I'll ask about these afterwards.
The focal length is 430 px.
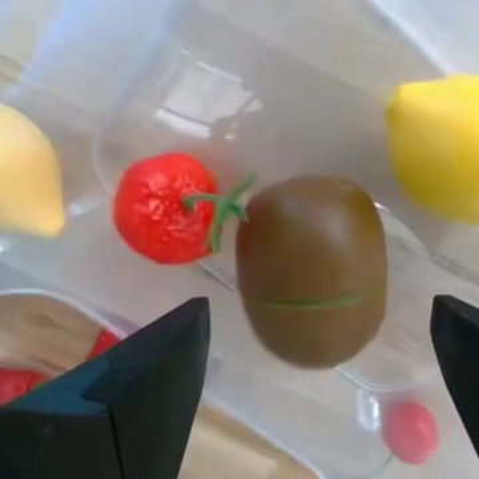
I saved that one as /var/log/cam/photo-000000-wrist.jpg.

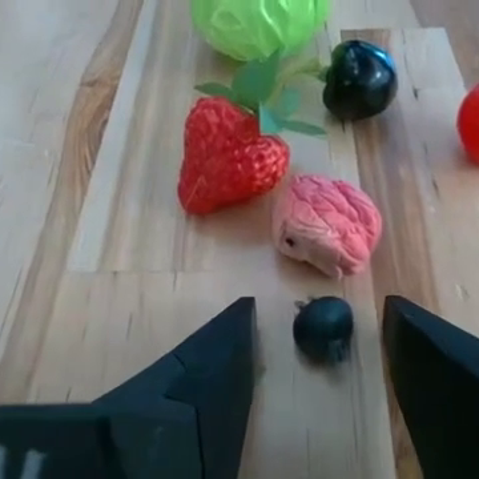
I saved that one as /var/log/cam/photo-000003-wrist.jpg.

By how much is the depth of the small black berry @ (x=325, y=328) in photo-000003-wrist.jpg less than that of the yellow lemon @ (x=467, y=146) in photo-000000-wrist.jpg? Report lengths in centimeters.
2.2

